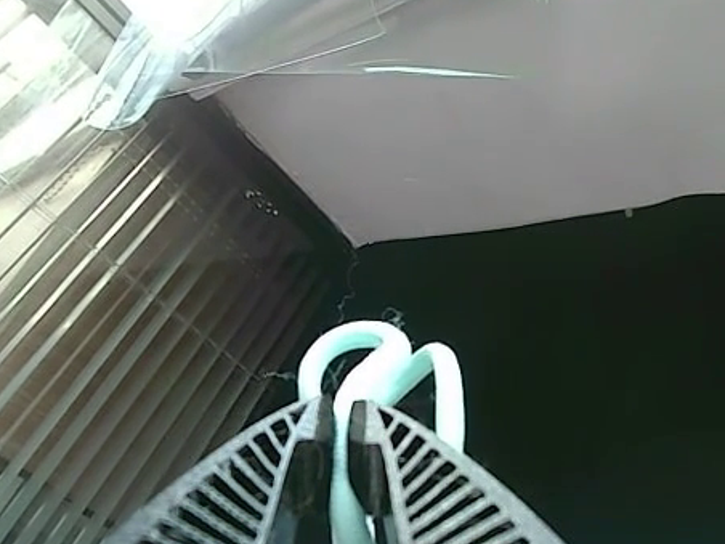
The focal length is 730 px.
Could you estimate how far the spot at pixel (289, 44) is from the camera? 51.0 centimetres
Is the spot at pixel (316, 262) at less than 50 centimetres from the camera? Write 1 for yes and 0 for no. 0
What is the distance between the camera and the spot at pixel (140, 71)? 54.8 centimetres
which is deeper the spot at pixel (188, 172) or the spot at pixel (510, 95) the spot at pixel (188, 172)
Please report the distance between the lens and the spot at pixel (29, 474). 58.1 centimetres
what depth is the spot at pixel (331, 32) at 49.9 centimetres
